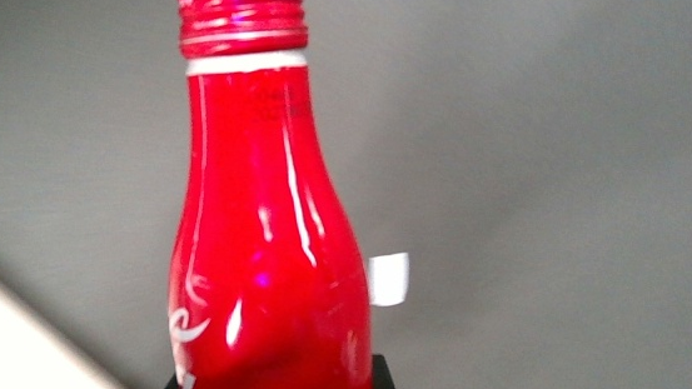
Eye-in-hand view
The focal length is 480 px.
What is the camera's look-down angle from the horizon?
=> 78 degrees.
